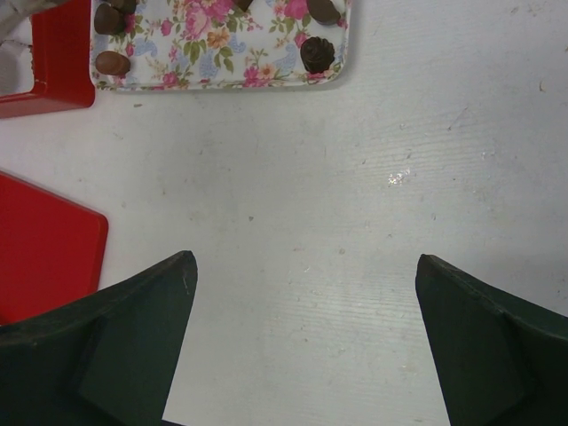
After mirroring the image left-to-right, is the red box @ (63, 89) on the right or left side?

right

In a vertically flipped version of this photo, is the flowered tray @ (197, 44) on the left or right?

left

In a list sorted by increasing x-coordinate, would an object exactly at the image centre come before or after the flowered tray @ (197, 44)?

after

